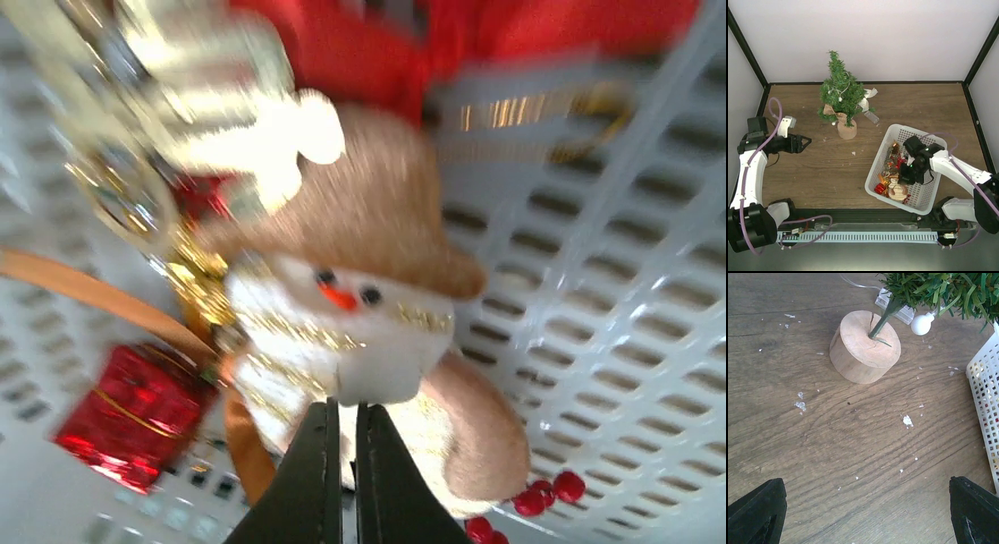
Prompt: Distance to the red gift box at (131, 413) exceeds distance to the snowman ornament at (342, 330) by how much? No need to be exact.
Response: about 30 mm

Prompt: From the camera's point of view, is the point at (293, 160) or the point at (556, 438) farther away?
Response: the point at (556, 438)

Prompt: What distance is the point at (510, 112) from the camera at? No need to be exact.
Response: about 82 mm

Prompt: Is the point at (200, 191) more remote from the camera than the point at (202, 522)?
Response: no

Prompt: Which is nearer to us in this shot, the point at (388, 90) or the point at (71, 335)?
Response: the point at (388, 90)

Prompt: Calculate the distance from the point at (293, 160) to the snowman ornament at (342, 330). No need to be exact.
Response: about 40 mm

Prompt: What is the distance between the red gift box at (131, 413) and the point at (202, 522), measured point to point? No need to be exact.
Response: about 54 mm

